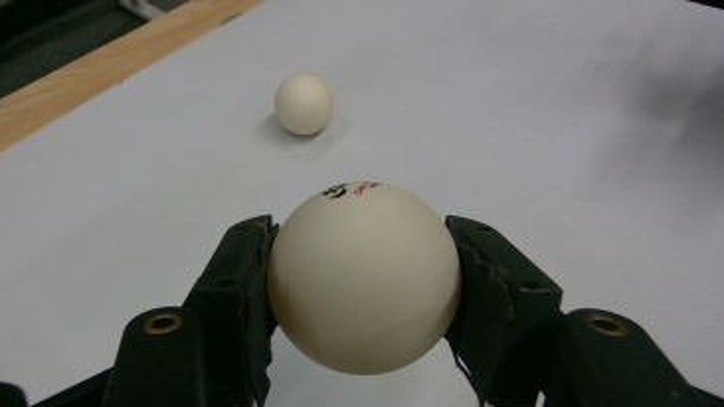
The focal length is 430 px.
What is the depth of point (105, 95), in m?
0.340
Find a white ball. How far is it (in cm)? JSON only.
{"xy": [362, 279], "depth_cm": 6.8}
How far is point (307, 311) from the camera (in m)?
0.071
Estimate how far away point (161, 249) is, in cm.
25.0
